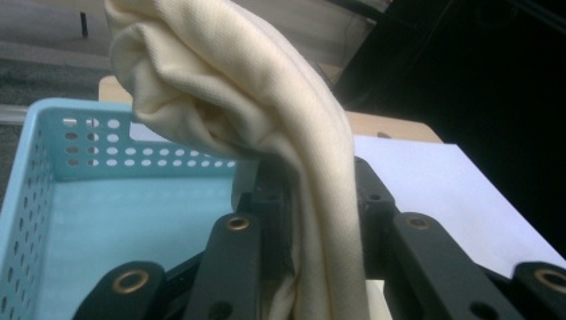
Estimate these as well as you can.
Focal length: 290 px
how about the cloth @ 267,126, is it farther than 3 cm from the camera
yep

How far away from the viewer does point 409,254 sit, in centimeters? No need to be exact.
The camera is 6 cm from point 409,254.

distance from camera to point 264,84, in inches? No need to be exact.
3 in from the camera.

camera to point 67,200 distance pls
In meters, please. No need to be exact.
About 0.25 m.

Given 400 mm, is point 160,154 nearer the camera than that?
yep

